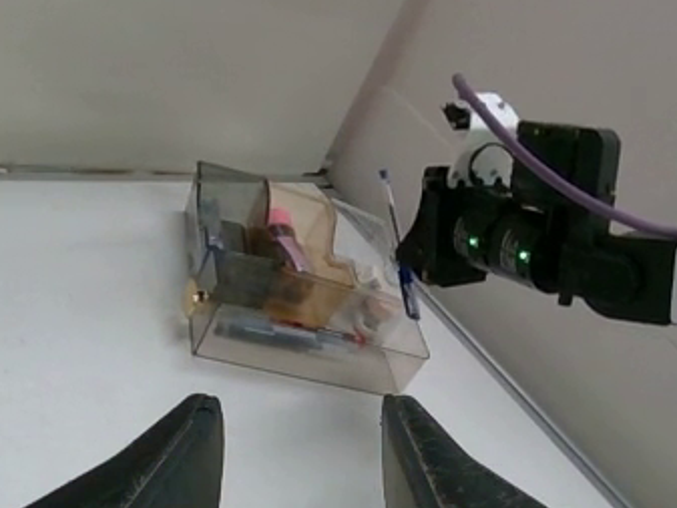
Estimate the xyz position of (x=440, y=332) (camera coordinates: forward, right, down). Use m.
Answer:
(0.940, 0.122, 0.095)

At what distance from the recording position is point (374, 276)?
0.848 m

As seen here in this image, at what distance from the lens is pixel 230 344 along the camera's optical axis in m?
0.732

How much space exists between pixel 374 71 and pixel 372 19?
94mm

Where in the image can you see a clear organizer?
(296, 288)

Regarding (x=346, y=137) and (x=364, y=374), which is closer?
(x=364, y=374)

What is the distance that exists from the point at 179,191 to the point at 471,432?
0.425 m

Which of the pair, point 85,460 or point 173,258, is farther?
point 173,258

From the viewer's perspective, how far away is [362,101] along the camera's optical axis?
1115 millimetres

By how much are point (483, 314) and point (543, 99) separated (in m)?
0.271

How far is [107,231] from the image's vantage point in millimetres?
788

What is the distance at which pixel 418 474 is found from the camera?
0.098m

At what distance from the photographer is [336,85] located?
1054mm

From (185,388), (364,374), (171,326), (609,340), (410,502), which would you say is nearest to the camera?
(410,502)

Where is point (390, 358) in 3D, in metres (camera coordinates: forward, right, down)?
(0.813, 0.054, 0.109)

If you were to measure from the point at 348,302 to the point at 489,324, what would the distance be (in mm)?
271

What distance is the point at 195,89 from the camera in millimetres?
911

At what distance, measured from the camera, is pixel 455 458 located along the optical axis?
0.343 ft
